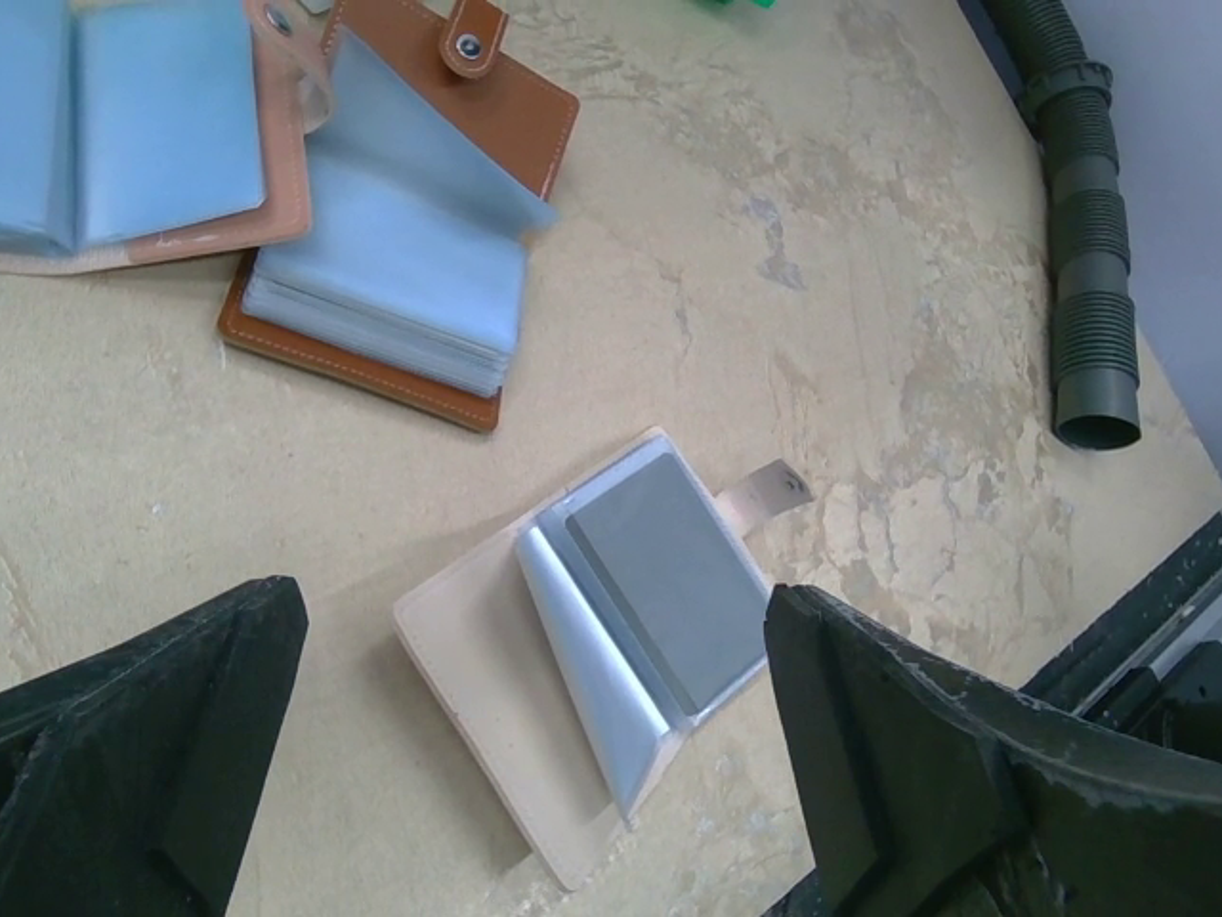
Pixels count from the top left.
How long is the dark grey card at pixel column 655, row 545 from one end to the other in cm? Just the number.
8.5
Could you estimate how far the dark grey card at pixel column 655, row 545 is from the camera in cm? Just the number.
31.1
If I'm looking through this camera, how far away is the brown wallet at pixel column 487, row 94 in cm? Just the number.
33.2
